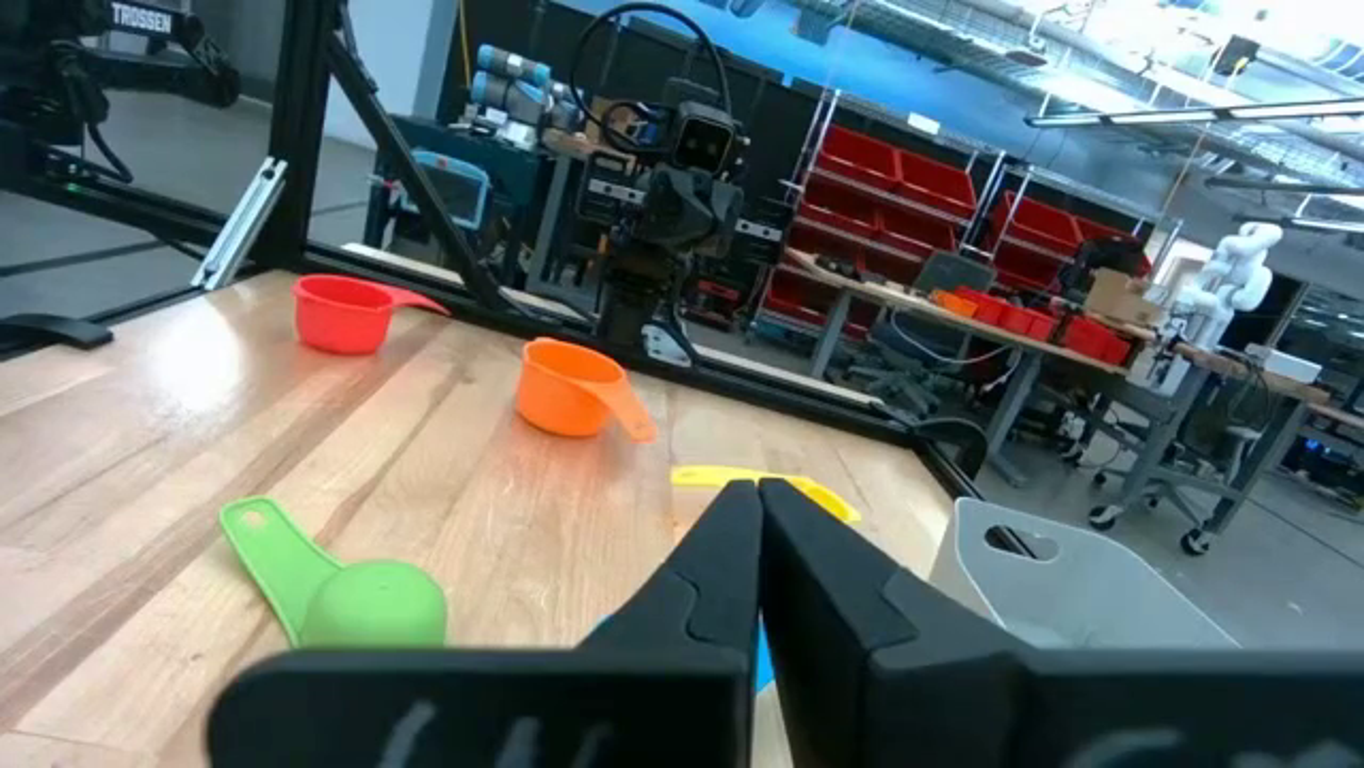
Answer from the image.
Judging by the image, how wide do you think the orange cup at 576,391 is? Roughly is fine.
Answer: 9 cm
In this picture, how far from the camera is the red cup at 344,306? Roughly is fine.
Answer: 53 cm
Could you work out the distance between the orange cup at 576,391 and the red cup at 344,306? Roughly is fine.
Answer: 20 cm
